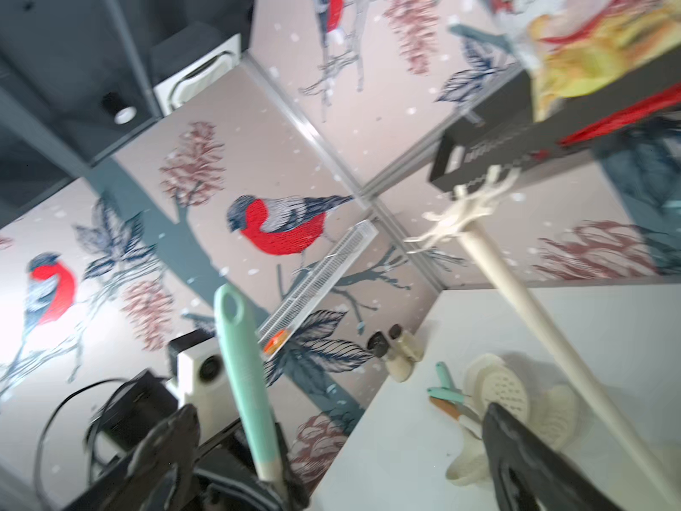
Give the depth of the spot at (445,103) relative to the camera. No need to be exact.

59 centimetres

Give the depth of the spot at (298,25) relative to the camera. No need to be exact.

69 centimetres

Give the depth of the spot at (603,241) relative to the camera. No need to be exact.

57 centimetres

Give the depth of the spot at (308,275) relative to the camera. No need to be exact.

86 centimetres

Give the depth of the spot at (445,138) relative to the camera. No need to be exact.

56 centimetres

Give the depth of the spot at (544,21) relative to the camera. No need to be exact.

31 centimetres

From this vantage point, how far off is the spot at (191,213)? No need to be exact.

78 centimetres

